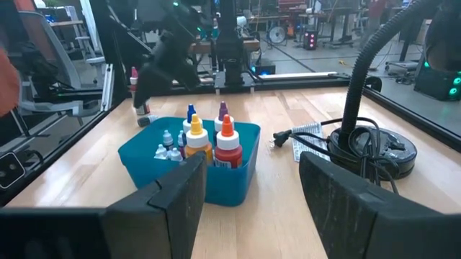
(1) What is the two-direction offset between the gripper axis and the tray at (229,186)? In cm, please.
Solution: Go 1.4 centimetres left and 10.7 centimetres down.
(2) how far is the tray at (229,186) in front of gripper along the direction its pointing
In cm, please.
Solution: Around 14.4 centimetres to go.
